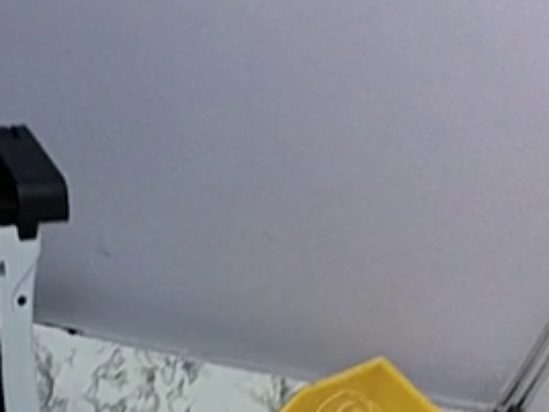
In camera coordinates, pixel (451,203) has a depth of 861 mm.
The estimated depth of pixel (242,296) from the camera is 904 mm.
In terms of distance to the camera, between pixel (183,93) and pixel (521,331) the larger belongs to pixel (521,331).
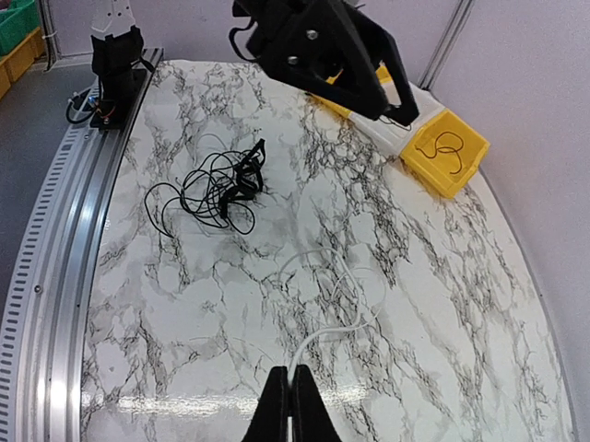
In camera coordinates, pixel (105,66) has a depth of 432 mm.
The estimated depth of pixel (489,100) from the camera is 600 mm.
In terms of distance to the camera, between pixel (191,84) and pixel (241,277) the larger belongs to pixel (191,84).
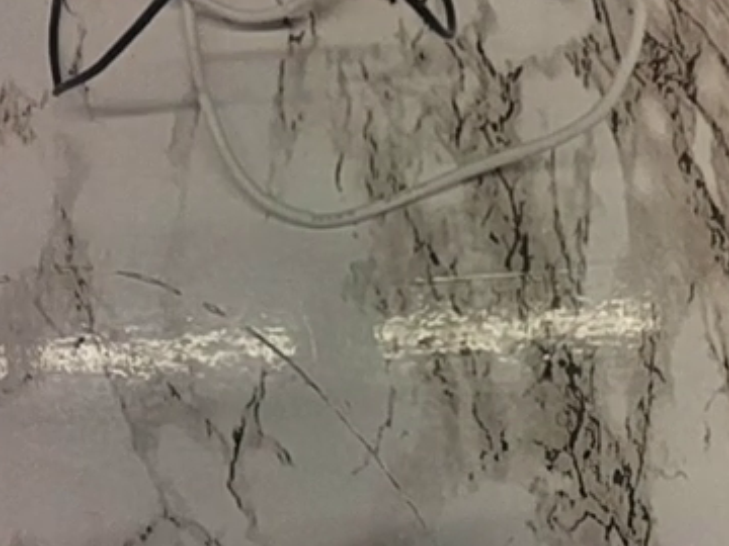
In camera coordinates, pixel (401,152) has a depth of 144 mm.
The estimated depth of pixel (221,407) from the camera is 138 mm.
